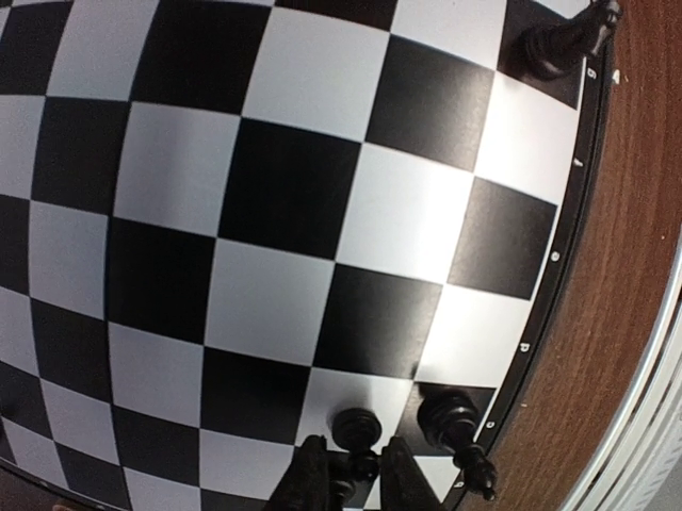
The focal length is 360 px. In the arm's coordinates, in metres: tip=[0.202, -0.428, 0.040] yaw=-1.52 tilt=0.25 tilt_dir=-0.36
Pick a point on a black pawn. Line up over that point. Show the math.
Black pawn: at (357, 425)
Spot straight below the gripper: (354, 452)
Offset right in the image ~ 0.001 m
Offset up in the image ~ 0.004 m
Image right, in the arm's axes = (cos(yaw), sin(yaw)) = (cos(-1.52), sin(-1.52)) = (0.051, -0.999)
Image up, in the arm's axes = (-sin(yaw), cos(yaw)) = (0.999, 0.051)
Move = offset right * image right + offset up * image up = 0.001 * (0.051, -0.999) + 0.004 * (0.999, 0.051) = (0.004, -0.001) m
New position = tip + move = (0.202, -0.428) + (0.004, -0.001) = (0.206, -0.429) m
Distance to move = sqrt(0.004**2 + (-0.001)**2) = 0.004 m
Already lined up (within 0.02 m)? 0.004 < 0.02, so yes
